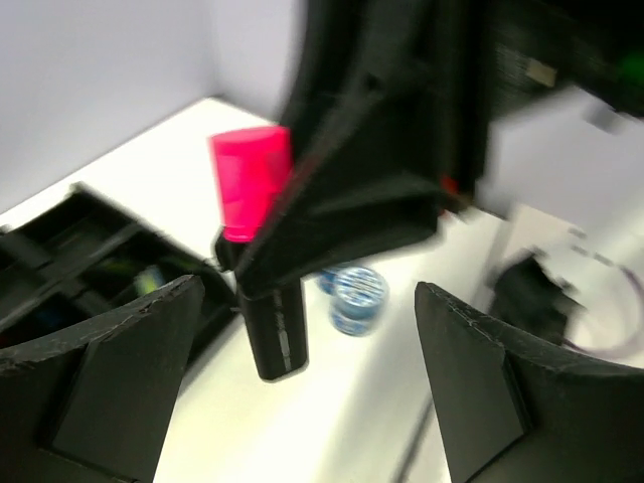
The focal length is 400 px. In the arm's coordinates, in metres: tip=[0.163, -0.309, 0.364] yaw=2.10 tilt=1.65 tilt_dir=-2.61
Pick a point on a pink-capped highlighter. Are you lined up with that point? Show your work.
Pink-capped highlighter: at (252, 158)
Spot straight below the gripper: (305, 289)
Offset right in the picture ≈ -0.021 m
Offset up in the picture ≈ 0.018 m
Picture right, in the arm's axes = (cos(yaw), sin(yaw)) = (cos(2.10), sin(2.10)) = (-0.505, 0.863)
Picture up, in the arm's axes = (-sin(yaw), cos(yaw)) = (-0.863, -0.505)
Move = offset right × picture right + offset up × picture up = -0.021 × (-0.505, 0.863) + 0.018 × (-0.863, -0.505) = (-0.005, -0.027) m
Goal = tip + move = (0.163, -0.309) + (-0.005, -0.027) = (0.158, -0.336) m
Distance to move = √((-0.005)² + (-0.027)²) = 0.027 m
Lined up (within 0.02 m)? 0.027 ≥ 0.02, so no
